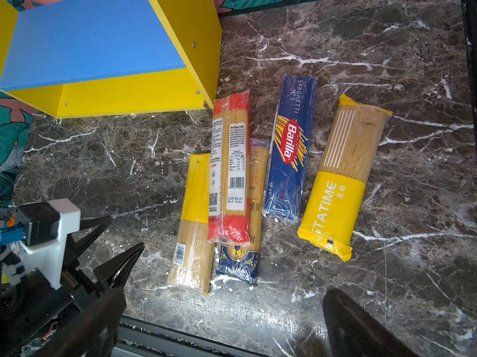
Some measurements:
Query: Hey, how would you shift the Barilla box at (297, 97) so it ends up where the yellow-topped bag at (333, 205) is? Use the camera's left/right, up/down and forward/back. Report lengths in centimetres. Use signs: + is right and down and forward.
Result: 4.8, 19.2, -3.8
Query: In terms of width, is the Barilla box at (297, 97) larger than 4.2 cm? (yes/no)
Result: yes
